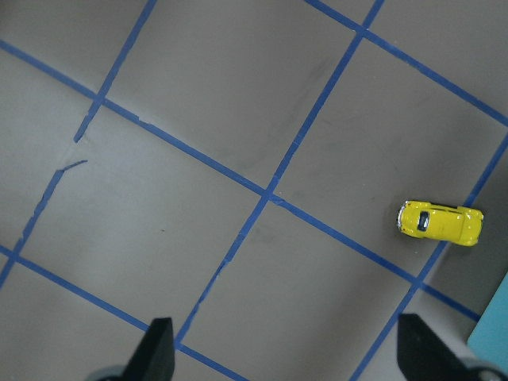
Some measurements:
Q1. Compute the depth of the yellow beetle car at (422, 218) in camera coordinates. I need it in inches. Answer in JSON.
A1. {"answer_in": 18.1}

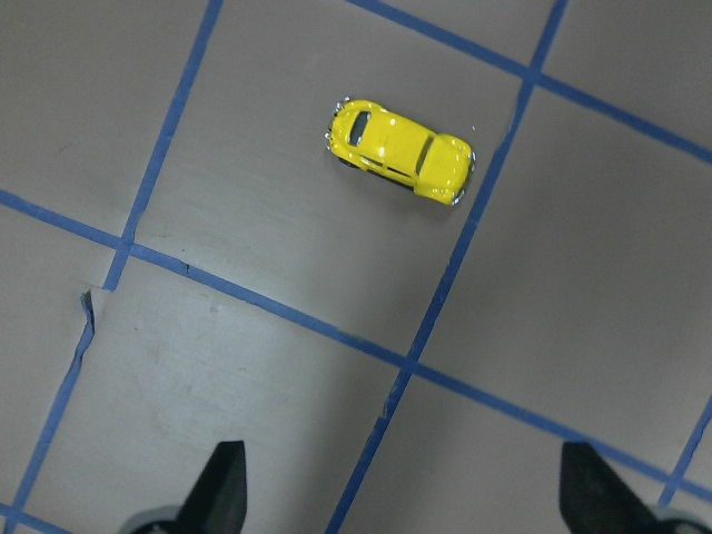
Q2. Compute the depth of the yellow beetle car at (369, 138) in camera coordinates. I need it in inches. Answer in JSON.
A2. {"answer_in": 14.8}

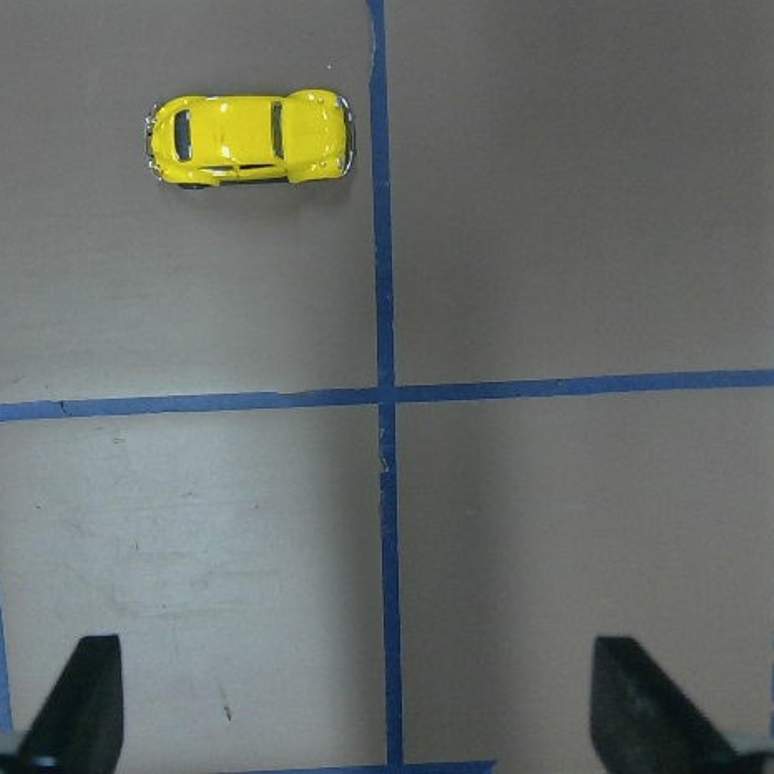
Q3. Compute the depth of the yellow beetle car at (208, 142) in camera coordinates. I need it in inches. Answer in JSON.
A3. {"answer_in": 16.1}

